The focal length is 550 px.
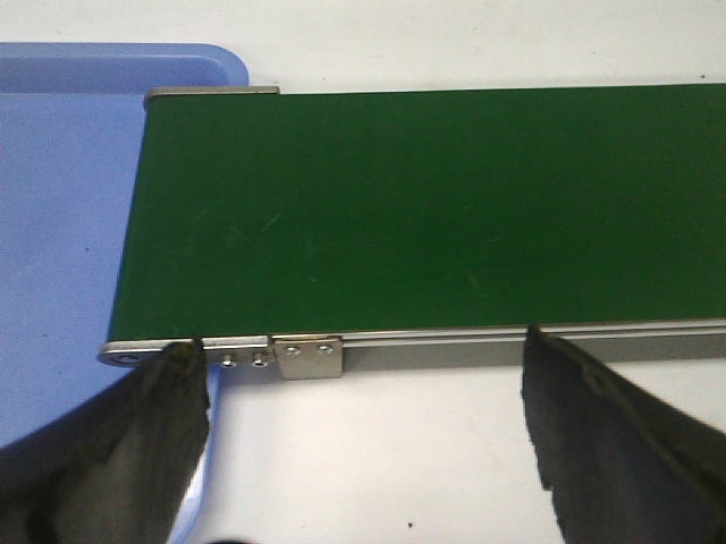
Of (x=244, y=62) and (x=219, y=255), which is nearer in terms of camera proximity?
(x=219, y=255)

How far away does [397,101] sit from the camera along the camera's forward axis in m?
0.331

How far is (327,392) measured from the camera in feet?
1.057

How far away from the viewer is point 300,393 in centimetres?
32.2

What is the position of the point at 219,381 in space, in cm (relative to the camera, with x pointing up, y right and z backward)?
(-7.8, -8.3, -32.2)

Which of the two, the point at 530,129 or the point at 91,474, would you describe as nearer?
the point at 91,474

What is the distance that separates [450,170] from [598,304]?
4.09 inches

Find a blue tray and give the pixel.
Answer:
[57,227]

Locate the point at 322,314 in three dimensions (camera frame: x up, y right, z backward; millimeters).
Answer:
(-33, -20, -270)

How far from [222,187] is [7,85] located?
0.215 meters

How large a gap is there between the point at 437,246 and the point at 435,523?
145 mm

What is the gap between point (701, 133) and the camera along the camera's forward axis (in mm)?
326

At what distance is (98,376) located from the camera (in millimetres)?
319

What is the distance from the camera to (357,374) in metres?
0.327

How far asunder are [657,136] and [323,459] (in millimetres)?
264

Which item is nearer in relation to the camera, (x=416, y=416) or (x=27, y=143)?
(x=416, y=416)

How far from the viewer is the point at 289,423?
31.5cm

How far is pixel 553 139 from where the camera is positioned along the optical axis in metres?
0.322
